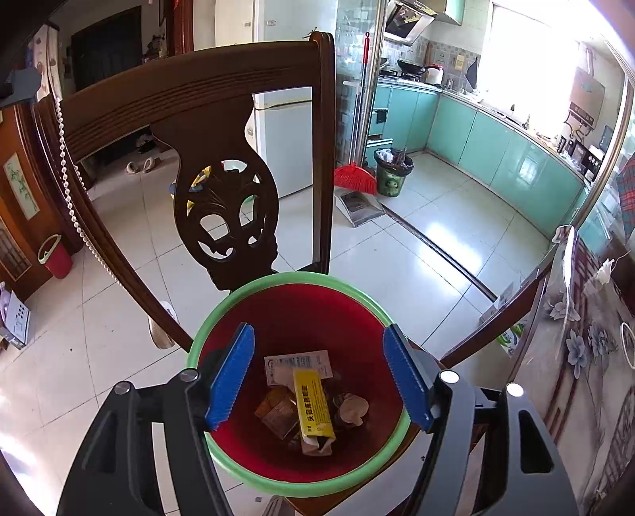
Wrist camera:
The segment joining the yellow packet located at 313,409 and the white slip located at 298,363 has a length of 9 cm.
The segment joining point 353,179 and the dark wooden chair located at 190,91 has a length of 126 cm.
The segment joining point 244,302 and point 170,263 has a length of 112 cm.
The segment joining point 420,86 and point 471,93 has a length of 93 cm.
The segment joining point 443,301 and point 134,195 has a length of 235 cm.
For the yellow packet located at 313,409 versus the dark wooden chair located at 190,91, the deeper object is the yellow packet.
